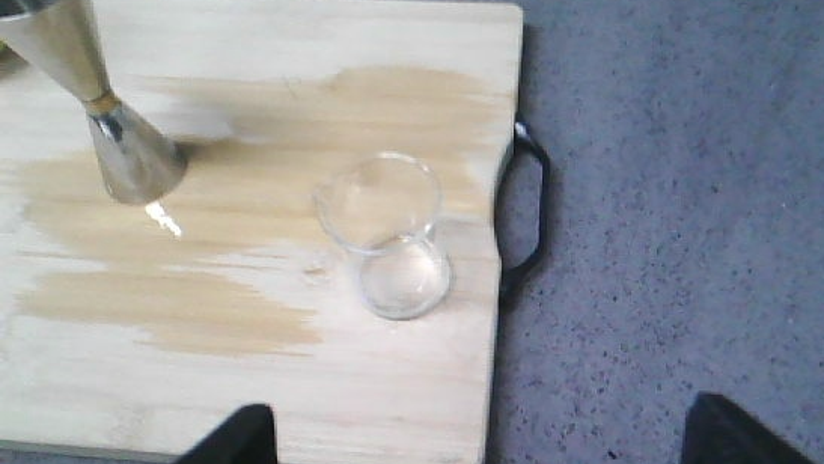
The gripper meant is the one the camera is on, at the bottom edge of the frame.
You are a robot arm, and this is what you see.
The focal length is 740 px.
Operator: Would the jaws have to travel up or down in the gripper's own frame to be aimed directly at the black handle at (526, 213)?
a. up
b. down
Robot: b.
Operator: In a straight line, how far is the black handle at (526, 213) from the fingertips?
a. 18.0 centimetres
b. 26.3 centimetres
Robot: b.
